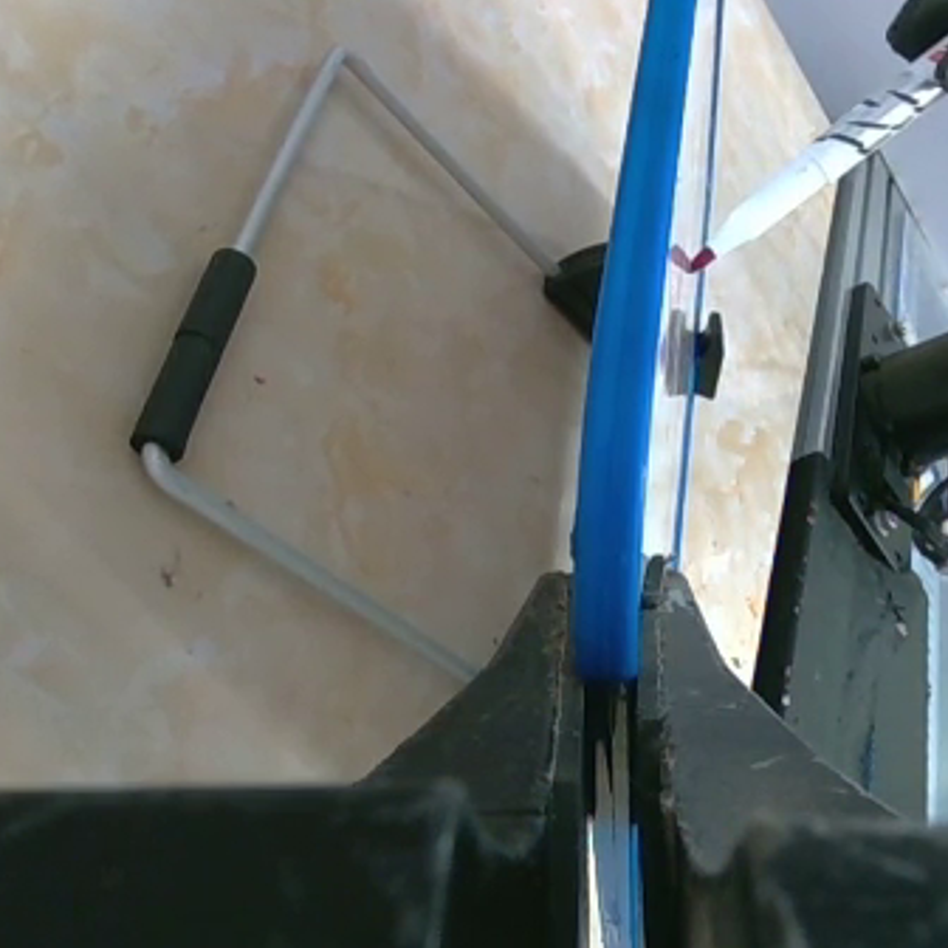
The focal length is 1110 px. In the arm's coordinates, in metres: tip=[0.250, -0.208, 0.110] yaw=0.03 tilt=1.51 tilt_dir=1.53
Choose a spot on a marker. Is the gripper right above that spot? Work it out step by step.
Marker: at (909, 102)
Going straight down, the gripper lands at: (179, 755)
Error right in the image ≈ 0.052 m
Error up in the image ≈ 0.127 m
Image right, in the arm's axes = (cos(yaw), sin(yaw)) = (cos(0.03), sin(0.03)) = (1.000, 0.030)
Image up, in the arm's axes = (-sin(yaw), cos(yaw)) = (-0.030, 1.000)
Move = error right × image right + error up × image up = 0.052 × (1.000, 0.030) + 0.127 × (-0.030, 1.000) = (0.048, 0.129) m
New position = tip + move = (0.250, -0.208) + (0.048, 0.129) = (0.298, -0.079) m
Length of the move = √(0.048² + 0.129²) = 0.138 m
Lined up (within 0.02 m)? 0.138 ≥ 0.02, so no
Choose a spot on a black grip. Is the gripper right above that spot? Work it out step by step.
Black grip: at (213, 311)
Going straight down, the gripper lands at: (179, 755)
Error right in the image ≈ -0.020 m (measured parallel to the ground, though from here the point appears right of the landing spot)
Error up in the image ≈ 0.092 m
Image right, in the arm's axes = (cos(yaw), sin(yaw)) = (cos(0.03), sin(0.03)) = (1.000, 0.030)
Image up, in the arm's axes = (-sin(yaw), cos(yaw)) = (-0.030, 1.000)
Move = error right × image right + error up × image up = -0.020 × (1.000, 0.030) + 0.092 × (-0.030, 1.000) = (-0.023, 0.091) m
New position = tip + move = (0.250, -0.208) + (-0.023, 0.091) = (0.227, -0.117) m
Length of the move = √((-0.023)² + 0.091²) = 0.094 m
Lined up (within 0.02 m)? 0.094 ≥ 0.02, so no
